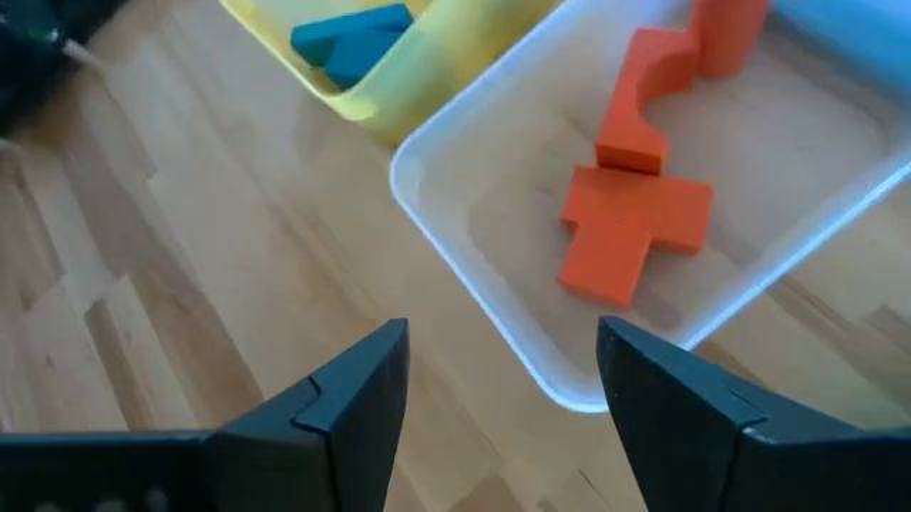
Operator: Is the gripper's horizontal pixel coordinate larger or smaller than the red-orange block at (662,54)'s, when x is measured from the left edge of the camera image?
Robot: Smaller
Operator: In the camera view, which side of the red-orange block at (662,54), left or right, faces toward the gripper?
Robot: Left
